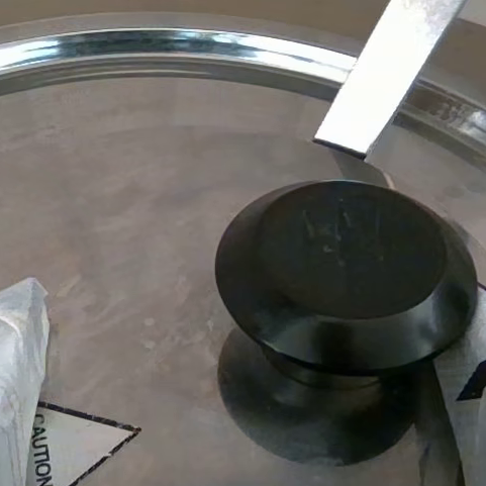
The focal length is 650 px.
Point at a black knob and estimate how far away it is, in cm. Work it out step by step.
Pixel: (346, 266)
Endpoints: (216, 277), (475, 277)
Size in the image = 475 - 216 = 259 px
Real size ≈ 4.0 cm
Distance = focal length · real size / size in the image = 650 · 4.0 / 259 = 10.0 cm
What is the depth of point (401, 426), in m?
0.106
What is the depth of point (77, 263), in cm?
13.5
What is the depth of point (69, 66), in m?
0.189
